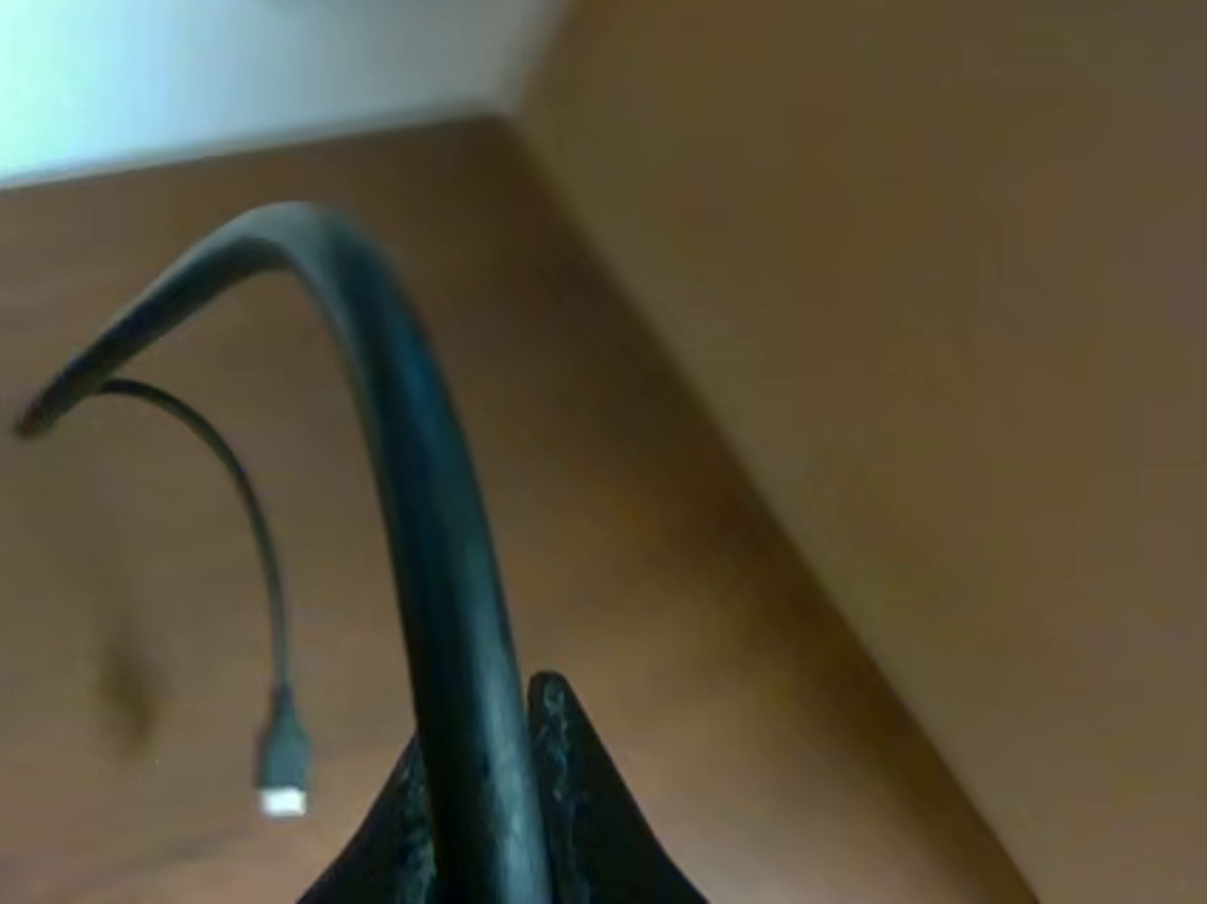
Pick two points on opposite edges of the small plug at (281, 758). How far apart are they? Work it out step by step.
Actual size ≈ 6.4 cm
Endpoints: (281, 687), (281, 817)
Size in pixels = 817 - 687 = 130 px
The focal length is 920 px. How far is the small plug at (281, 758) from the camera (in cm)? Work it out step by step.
Depth = focal length × actual size / size in pixels = 920 × 6.4 / 130 = 45.3 cm
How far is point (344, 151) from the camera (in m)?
0.71
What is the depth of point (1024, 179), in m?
0.48
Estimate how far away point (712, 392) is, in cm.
70.5
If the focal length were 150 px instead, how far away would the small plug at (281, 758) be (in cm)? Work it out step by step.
Depth = focal length × actual size / size in pixels = 150 × 6.4 / 130 = 7.4 cm
